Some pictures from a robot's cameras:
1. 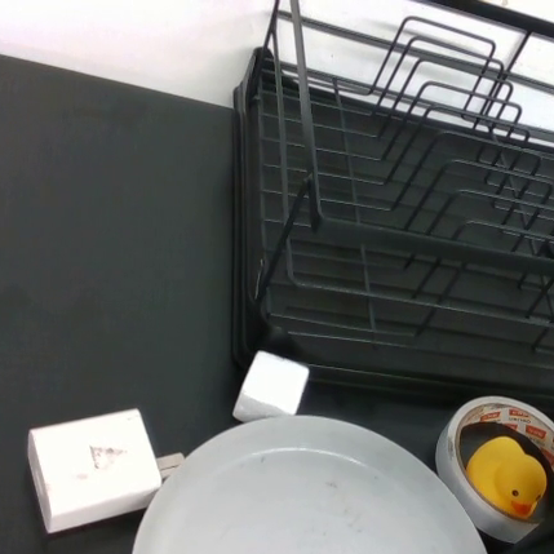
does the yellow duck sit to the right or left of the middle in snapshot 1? right
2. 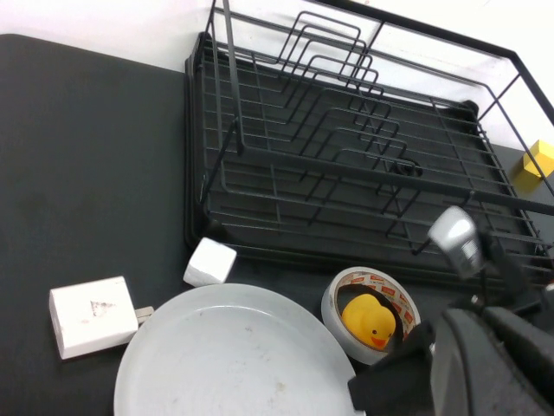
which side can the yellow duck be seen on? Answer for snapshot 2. right
